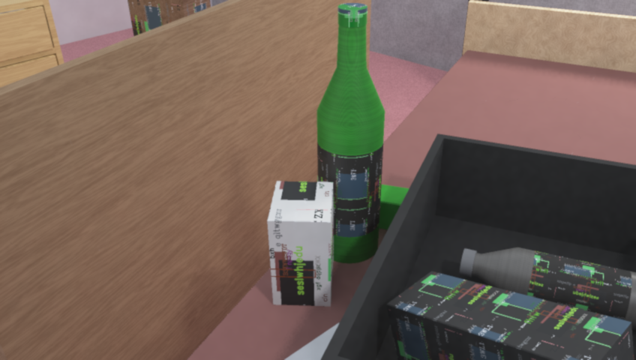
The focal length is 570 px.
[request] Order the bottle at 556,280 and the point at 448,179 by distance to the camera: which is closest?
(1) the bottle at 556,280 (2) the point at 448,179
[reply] 1
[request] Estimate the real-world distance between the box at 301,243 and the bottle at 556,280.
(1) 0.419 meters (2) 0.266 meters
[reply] 2
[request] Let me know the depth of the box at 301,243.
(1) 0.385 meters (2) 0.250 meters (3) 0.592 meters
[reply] 3
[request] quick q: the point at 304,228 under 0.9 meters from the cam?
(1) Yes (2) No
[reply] 1
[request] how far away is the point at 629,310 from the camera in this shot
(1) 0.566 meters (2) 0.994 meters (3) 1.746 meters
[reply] 1
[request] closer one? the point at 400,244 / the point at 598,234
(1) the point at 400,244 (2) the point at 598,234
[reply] 1
